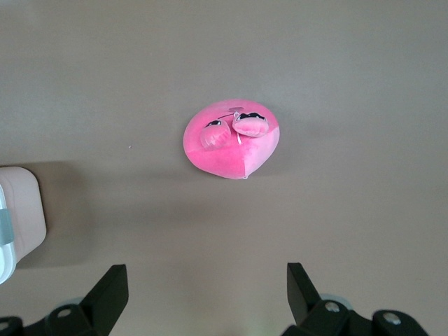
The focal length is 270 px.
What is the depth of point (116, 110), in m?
0.60
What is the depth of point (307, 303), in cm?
11.7
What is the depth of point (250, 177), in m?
0.62
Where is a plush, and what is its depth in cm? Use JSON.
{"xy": [231, 138], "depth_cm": 44.6}
